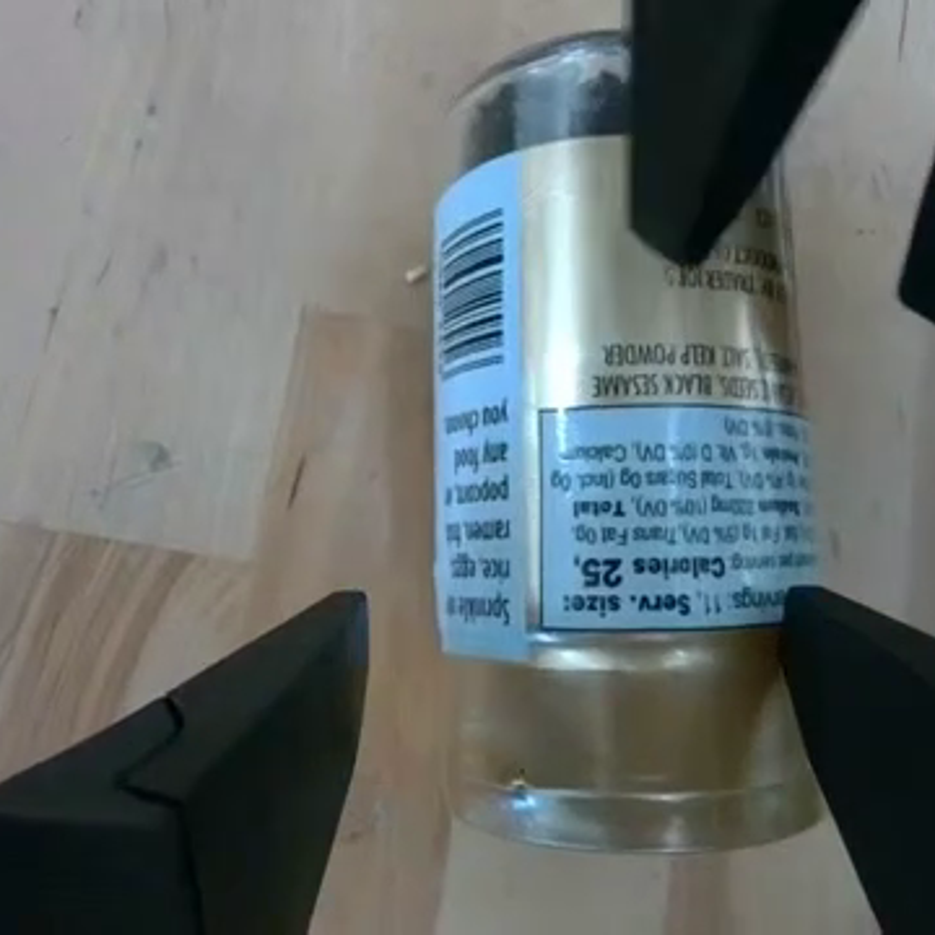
lateral delta fingertips to the seasoning jar
Measure in centimetres. Format: JSON Use signs: + is left.
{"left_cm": -0.5}
How far is the seasoning jar from the tool's pointing line, up or down, in the wrist camera image? Measure in centimetres. Format: JSON Positive means down.
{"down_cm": -1.6}
